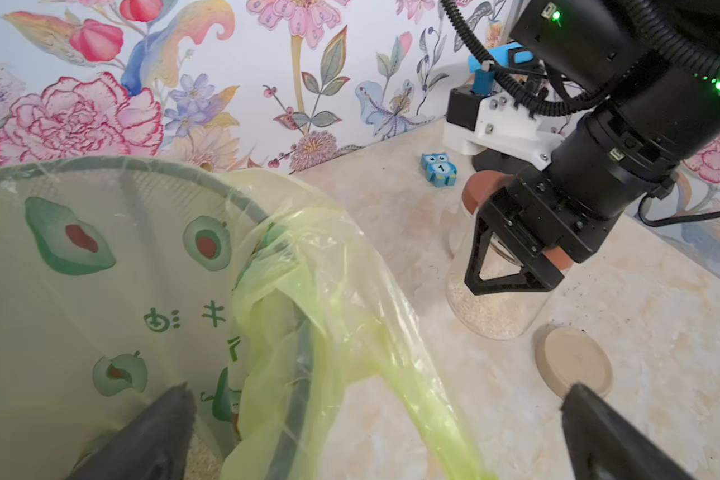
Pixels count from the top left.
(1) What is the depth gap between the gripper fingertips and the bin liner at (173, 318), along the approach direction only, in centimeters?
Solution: 14 cm ahead.
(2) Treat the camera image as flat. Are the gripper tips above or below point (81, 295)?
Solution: The gripper tips appear below point (81, 295) in the camera image.
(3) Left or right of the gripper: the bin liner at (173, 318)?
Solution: Left, no doubt.
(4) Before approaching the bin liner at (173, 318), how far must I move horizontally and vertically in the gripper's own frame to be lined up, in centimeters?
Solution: It's 14 cm to the left and 10 cm down in the gripper's frame.
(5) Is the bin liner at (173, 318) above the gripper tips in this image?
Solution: Yes.
